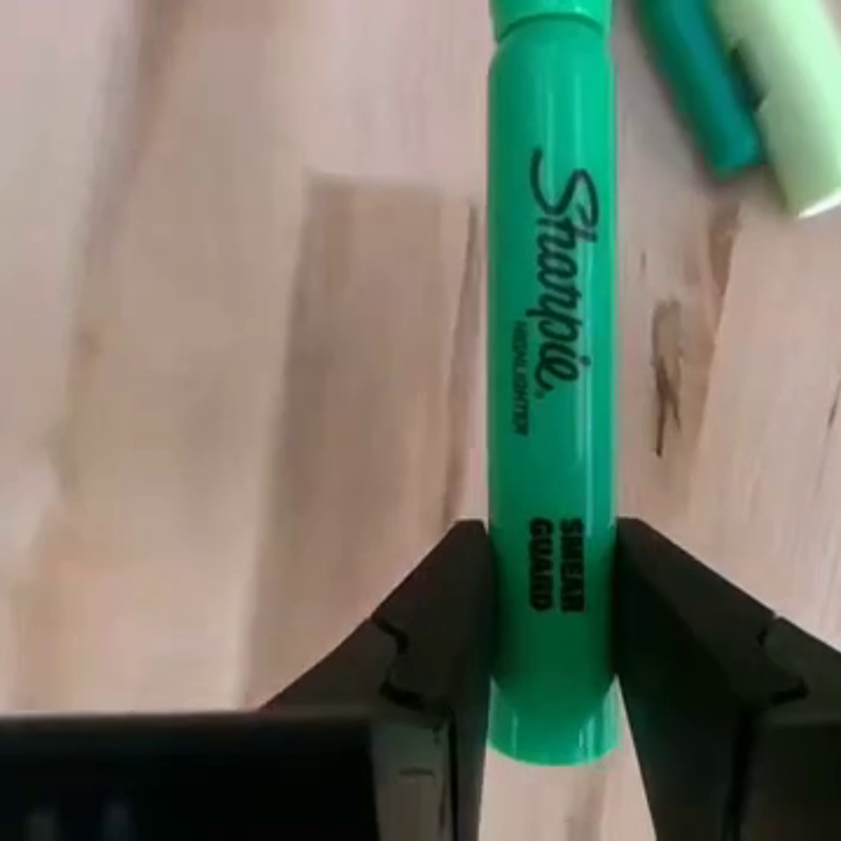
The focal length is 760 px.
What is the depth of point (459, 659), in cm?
6.7
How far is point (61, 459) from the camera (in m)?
0.17
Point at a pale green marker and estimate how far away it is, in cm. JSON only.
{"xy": [830, 153], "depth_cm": 13.2}
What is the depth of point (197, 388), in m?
0.16
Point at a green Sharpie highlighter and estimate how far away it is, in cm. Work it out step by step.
Pixel: (554, 711)
Opposite edges: (488, 383), (615, 382)
Apparent size = √((615 − 488)² + (383 − 382)²) = 127 px
Physical size ≈ 1.6 cm
Distance = focal length × physical size / apparent size = 760 × 1.6 / 127 = 9.6 cm
